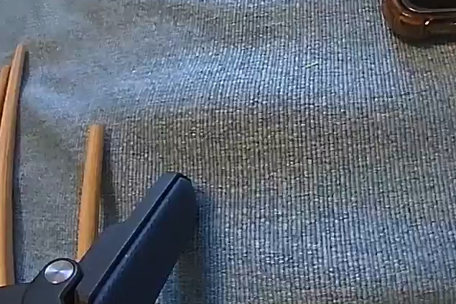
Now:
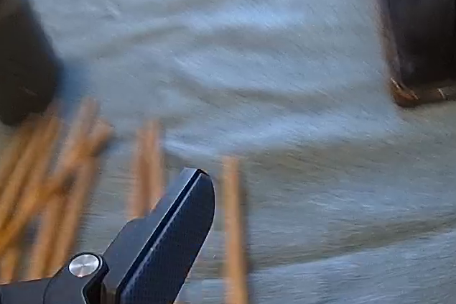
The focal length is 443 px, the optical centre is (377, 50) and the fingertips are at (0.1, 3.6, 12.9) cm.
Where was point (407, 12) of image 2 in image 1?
out of view
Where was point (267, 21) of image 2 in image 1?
out of view
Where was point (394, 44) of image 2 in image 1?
out of view
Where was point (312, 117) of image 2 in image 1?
[243, 54]
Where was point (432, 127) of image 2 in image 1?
[455, 86]
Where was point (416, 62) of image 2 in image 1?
out of view
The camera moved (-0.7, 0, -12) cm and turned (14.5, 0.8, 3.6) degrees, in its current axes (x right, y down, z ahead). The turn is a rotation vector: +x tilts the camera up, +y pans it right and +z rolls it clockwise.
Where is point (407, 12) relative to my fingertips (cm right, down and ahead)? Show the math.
Same point in image 1: out of view, so can't triangulate
Depth by eye ≈ 31.6 cm
Right of the camera = (x - centre x) × depth / focal length = (407 - 377) × 31.6 / 443 = 2.1 cm
Down from the camera = (y - centre y) × depth / focal length = (12 - 50) × 31.6 / 443 = -2.7 cm
Offset = (right, down, depth) - fingertips = (2.1, -2.7, 31.6) - (0.1, 3.6, 12.9) = (2.0, -6.3, 18.7) cm
Would the fingertips close on that exact spot? no
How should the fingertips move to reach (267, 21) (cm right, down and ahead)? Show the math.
Same point in image 1: out of view, so can't triangulate
Depth by eye ≈ 32.8 cm
Right of the camera ≈ -8.4 cm
Down from the camera ≈ -2.2 cm
Offset = (right, down, depth) - fingertips = (-8.4, -2.2, 32.8) - (0.1, 3.6, 12.9) = (-8.5, -5.8, 19.9) cm
Would the fingertips close on that exact spot? no
